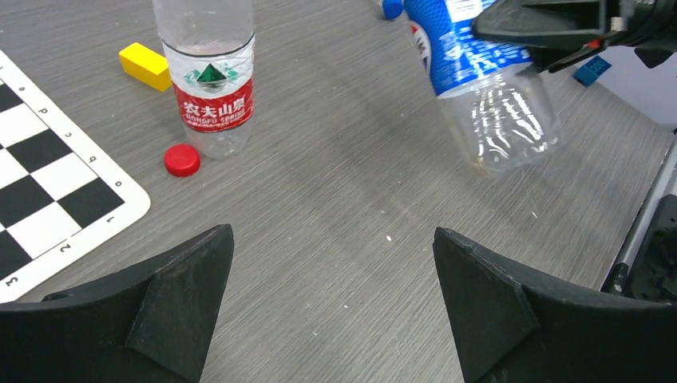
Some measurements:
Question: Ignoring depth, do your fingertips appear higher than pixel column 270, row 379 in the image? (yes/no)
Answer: yes

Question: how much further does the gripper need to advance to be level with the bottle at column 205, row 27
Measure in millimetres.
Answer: 145 millimetres

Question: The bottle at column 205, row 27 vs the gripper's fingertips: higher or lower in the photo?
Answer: higher

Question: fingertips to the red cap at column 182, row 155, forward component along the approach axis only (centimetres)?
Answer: 15.2 centimetres

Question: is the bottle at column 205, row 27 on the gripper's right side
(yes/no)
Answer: no

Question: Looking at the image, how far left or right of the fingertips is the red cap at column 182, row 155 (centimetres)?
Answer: left: 14.3 centimetres

